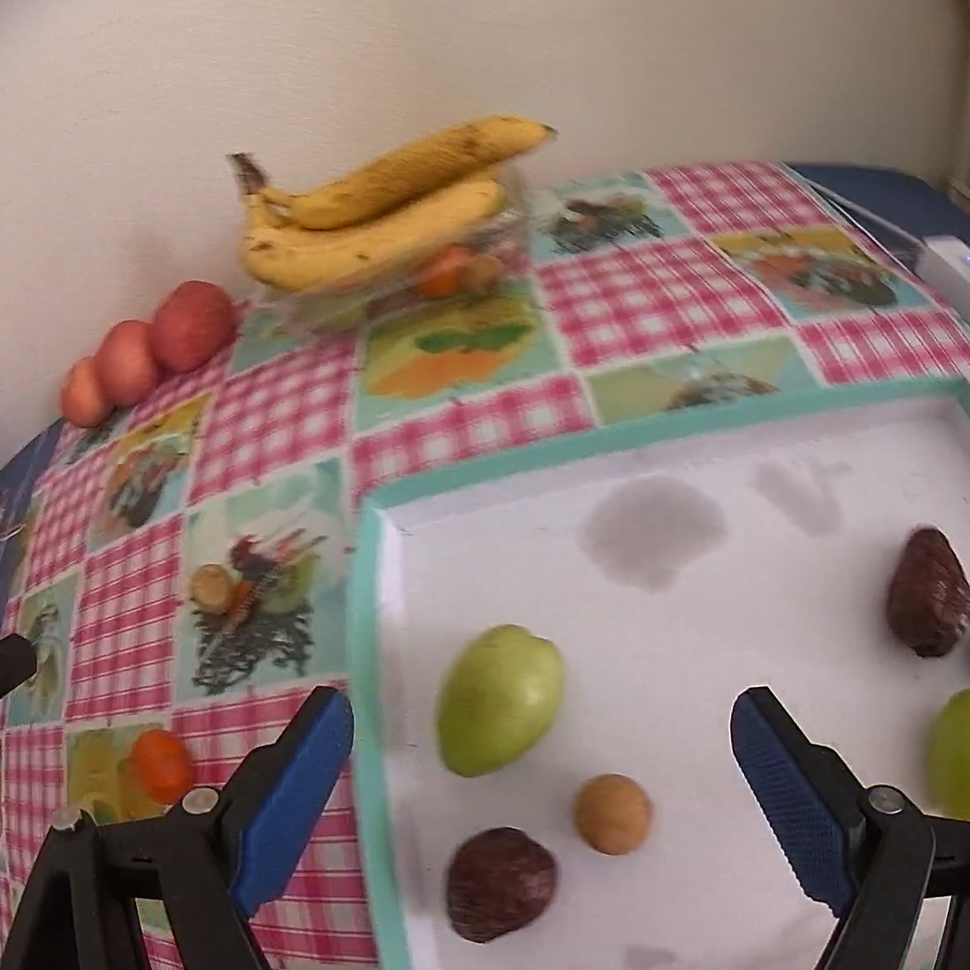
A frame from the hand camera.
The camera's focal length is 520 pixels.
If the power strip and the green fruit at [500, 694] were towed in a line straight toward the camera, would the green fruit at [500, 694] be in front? yes
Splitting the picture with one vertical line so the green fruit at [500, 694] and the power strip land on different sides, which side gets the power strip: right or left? right
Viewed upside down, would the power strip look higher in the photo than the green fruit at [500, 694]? no
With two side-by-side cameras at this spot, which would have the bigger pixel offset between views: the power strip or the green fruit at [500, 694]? the green fruit
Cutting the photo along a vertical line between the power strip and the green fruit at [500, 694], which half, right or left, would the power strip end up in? right
